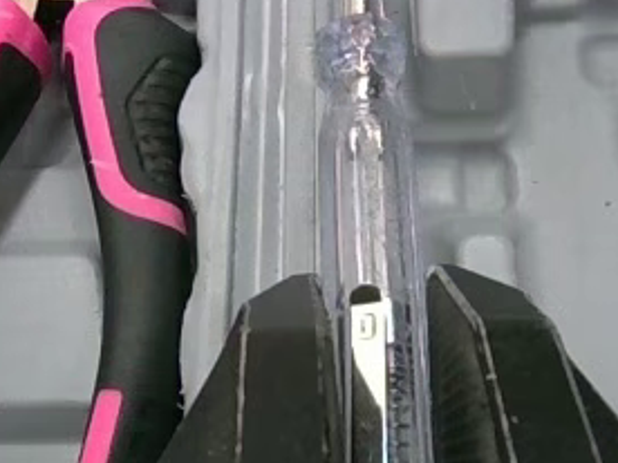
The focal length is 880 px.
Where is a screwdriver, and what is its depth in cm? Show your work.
Location: (363, 146)
Opposite edges: (321, 179), (412, 175)
Size in the image = sqrt((412 - 321)^2 + (179 - 175)^2) = 91 px
Real size: about 1.3 cm
Depth = focal length * real size / size in the image = 880 * 1.3 / 91 = 12.6 cm
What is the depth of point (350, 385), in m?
0.097
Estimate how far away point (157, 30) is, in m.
0.145
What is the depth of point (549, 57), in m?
0.162
